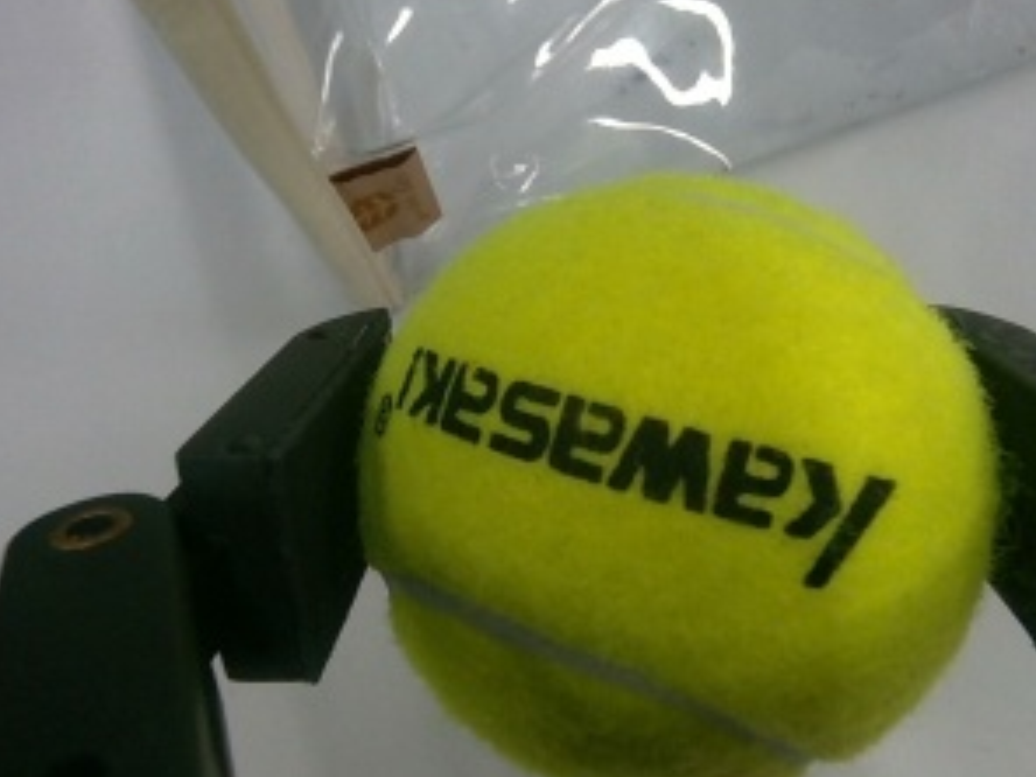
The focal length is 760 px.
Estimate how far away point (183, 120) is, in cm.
21.3
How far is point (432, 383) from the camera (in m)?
0.08
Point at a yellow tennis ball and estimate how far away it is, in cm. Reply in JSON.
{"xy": [680, 453], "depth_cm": 6.7}
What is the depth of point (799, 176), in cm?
19.4
